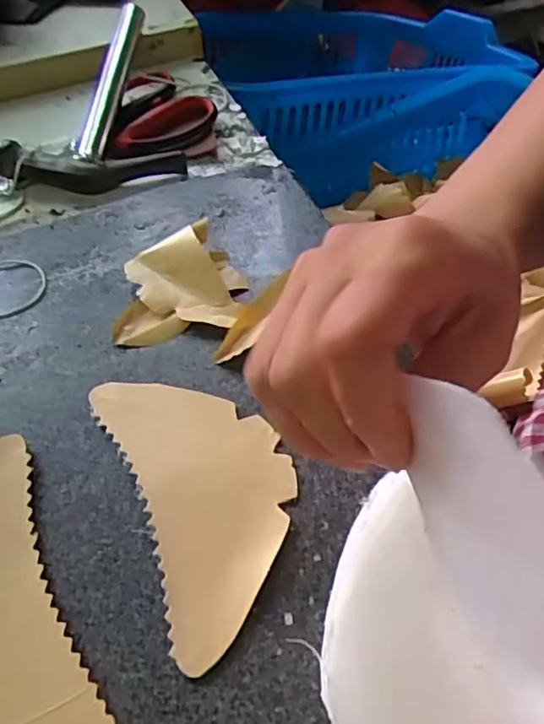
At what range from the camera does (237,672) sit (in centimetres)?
23.3

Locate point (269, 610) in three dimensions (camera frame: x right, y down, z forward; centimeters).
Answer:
(-0.1, 10.6, 24.6)

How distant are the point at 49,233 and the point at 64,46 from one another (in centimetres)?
27.1

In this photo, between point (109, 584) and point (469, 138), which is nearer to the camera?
point (109, 584)

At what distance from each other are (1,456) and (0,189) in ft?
0.86

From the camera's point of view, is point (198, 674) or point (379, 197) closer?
point (198, 674)

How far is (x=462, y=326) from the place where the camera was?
18.8 cm

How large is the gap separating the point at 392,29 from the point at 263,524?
3.574 ft

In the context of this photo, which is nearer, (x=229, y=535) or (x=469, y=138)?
(x=229, y=535)

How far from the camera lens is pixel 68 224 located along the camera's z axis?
0.41 m

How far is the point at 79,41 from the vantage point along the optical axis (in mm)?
576

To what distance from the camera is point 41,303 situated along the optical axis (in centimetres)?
35.9

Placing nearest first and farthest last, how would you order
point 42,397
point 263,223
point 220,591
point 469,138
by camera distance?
1. point 220,591
2. point 42,397
3. point 263,223
4. point 469,138

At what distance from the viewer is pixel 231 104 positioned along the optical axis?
20.87 inches

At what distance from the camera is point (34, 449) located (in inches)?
11.69

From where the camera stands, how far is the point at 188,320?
0.34 metres

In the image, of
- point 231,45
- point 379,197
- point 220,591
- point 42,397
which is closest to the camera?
point 220,591

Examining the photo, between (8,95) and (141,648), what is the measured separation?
54.4cm

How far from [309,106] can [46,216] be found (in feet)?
1.24

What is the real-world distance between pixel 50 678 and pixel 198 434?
12.1 cm

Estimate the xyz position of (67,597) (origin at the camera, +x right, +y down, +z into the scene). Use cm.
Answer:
(-8.9, 10.3, 25.1)

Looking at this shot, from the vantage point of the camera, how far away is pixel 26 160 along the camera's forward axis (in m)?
0.44

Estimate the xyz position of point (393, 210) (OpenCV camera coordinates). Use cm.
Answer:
(13.5, -16.9, 64.0)
